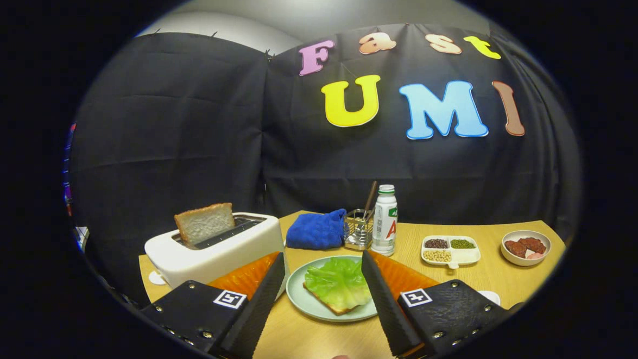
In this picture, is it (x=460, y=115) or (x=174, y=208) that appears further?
(x=174, y=208)

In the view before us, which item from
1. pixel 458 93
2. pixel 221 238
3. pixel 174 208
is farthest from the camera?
pixel 174 208

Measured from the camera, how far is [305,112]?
2.969ft

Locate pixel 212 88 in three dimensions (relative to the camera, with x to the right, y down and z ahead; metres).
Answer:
(-0.638, -0.623, 0.776)

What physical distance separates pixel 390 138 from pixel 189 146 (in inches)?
37.89

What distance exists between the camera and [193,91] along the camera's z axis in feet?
2.23

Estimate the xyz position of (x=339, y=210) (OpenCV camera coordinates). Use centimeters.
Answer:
(6.4, 11.3, 55.6)

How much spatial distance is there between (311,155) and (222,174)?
0.52m

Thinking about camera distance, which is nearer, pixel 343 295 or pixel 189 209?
pixel 343 295

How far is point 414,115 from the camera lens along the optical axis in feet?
1.98

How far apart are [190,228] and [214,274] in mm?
91

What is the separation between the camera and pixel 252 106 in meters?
1.03

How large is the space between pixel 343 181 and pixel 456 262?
611 millimetres

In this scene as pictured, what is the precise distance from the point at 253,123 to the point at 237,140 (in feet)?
0.60

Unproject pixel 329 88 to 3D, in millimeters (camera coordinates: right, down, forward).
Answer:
(52, -553, 823)

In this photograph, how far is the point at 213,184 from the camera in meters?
0.85

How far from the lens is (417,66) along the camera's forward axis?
557 mm

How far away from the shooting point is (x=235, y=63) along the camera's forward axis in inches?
33.79

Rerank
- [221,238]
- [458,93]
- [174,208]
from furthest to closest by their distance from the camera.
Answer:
[174,208] > [458,93] > [221,238]

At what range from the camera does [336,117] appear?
805mm

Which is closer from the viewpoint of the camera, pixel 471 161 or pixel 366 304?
pixel 366 304

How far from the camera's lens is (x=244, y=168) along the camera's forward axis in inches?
40.12

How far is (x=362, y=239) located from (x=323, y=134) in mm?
612
